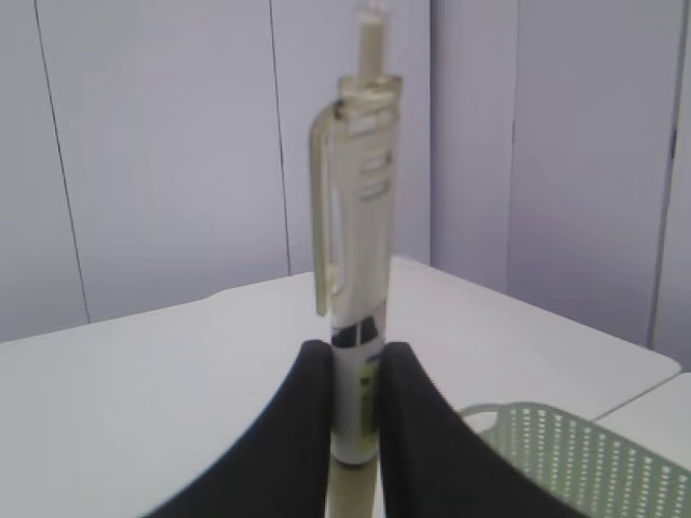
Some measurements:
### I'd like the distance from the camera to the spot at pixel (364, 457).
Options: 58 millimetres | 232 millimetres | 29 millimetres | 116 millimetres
116 millimetres

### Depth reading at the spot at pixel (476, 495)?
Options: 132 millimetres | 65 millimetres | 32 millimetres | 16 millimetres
65 millimetres

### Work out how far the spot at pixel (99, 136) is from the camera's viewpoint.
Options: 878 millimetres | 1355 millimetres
878 millimetres

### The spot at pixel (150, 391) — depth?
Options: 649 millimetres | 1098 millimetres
649 millimetres

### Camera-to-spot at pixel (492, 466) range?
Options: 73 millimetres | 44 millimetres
73 millimetres

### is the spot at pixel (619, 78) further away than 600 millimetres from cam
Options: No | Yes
Yes

